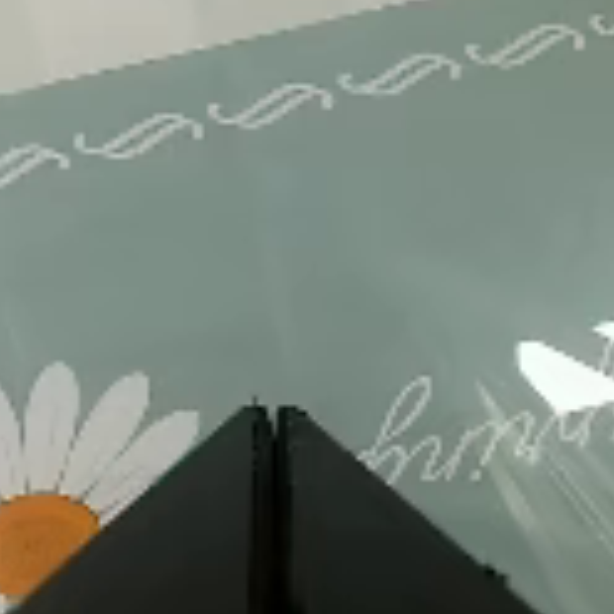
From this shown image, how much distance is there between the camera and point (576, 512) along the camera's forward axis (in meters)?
0.389

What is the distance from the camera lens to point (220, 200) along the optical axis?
1.038ft

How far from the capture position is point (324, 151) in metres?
0.317

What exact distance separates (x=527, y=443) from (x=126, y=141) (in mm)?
158

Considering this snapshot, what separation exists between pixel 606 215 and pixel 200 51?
5.08 inches

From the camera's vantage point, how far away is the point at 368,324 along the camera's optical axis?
34.2cm

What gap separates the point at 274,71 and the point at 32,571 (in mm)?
162

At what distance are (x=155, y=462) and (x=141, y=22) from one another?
4.99 inches

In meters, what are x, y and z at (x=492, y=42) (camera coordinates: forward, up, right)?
(0.316, 0.071, 0.050)

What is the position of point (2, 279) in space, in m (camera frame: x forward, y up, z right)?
(0.311, 0.007, -0.080)

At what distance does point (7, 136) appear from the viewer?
296 millimetres

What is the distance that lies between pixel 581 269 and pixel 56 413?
15.7 cm

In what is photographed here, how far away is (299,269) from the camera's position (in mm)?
330

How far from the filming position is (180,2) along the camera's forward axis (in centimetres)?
29.2

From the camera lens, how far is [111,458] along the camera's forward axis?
0.340 metres

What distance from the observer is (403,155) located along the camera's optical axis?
1.061 ft

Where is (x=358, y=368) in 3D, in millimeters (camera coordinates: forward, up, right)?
(347, -18, 15)

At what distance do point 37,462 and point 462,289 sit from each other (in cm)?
13.1
